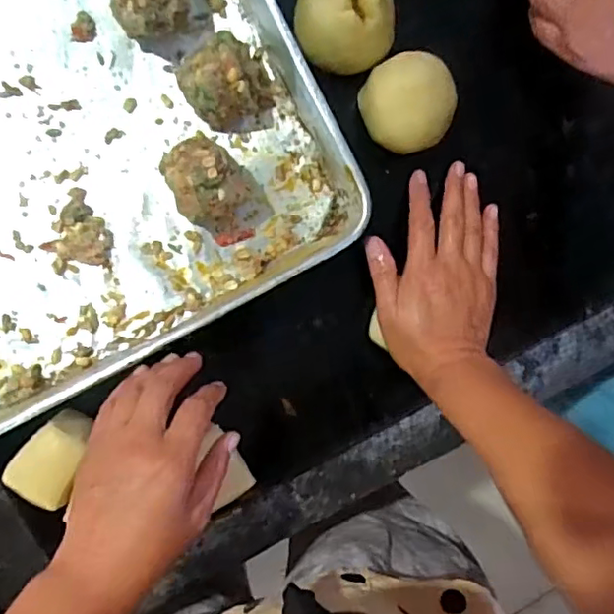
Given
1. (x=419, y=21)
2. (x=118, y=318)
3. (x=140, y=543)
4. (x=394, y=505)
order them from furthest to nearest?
(x=394, y=505), (x=419, y=21), (x=118, y=318), (x=140, y=543)

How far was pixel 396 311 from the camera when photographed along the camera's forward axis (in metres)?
0.455

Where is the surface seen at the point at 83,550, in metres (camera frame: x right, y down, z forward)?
(-0.126, 0.137, 0.335)

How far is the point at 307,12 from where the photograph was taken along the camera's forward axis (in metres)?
0.441

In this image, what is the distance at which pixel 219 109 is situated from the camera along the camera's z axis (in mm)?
431

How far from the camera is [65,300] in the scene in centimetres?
44.9

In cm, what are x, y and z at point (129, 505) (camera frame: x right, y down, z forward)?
(-10.2, 11.3, 34.1)

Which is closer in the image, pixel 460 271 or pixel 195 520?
pixel 195 520

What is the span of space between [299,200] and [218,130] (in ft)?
0.272

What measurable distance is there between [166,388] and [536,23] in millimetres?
395

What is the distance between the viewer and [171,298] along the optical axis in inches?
17.96

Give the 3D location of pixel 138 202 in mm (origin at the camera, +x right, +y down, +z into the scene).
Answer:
(-130, -81, 458)

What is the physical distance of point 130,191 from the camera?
458 millimetres

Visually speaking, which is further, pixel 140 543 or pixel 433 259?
pixel 433 259

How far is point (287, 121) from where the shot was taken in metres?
0.471

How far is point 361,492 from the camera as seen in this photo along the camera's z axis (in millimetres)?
531

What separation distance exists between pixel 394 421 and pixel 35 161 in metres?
0.355

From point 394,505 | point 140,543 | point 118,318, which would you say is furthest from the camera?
point 394,505

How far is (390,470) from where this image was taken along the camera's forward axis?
1.743 ft

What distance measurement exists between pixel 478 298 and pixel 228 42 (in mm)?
265

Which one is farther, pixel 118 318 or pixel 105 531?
pixel 118 318

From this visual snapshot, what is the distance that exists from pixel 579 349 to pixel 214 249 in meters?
0.345

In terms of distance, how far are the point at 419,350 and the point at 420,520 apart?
0.293 metres
